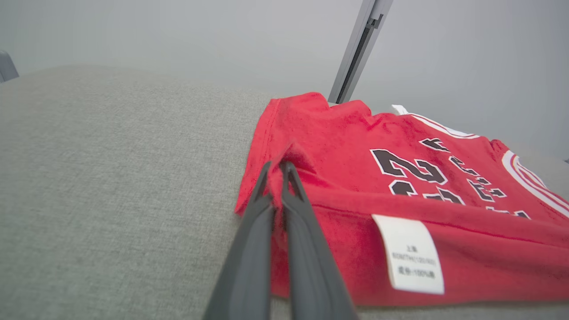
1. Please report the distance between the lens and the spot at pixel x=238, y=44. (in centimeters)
The camera sees the spot at pixel x=238, y=44 at a depth of 59.5 cm.
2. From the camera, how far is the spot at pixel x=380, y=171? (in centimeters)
Measured from the camera, the spot at pixel x=380, y=171 is 22.7 cm away.
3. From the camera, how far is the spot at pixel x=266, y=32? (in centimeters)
The range from the camera to the spot at pixel x=266, y=32 is 57.8 cm.
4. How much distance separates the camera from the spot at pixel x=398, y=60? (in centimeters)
The spot at pixel x=398, y=60 lies at roughly 63.5 cm from the camera.
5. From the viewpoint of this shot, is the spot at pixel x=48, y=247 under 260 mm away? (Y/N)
Y
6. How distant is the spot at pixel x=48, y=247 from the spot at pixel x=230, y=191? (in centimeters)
A string stretched from the spot at pixel x=230, y=191 to the spot at pixel x=48, y=247 would measure 11.4 cm.
